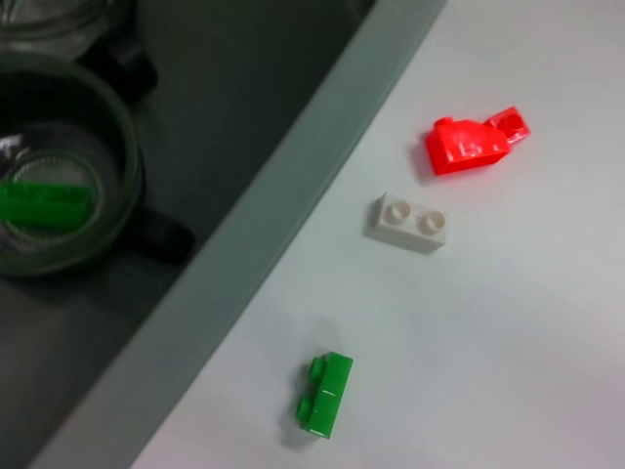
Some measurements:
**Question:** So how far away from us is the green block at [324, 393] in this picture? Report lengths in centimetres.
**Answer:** It's about 23.0 cm away.

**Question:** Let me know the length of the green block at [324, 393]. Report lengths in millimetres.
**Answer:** 31 mm or so.

